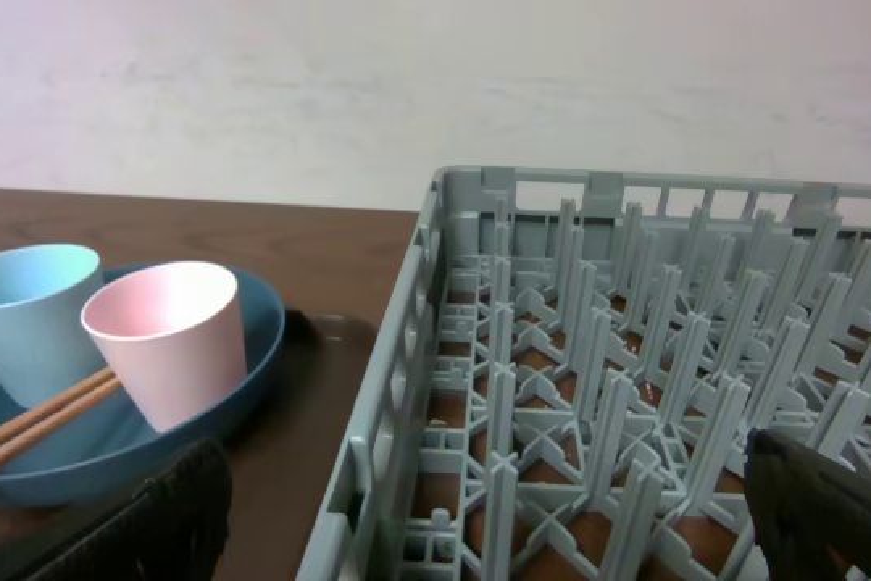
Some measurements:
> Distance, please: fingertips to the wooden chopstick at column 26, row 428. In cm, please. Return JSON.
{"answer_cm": 27.2}
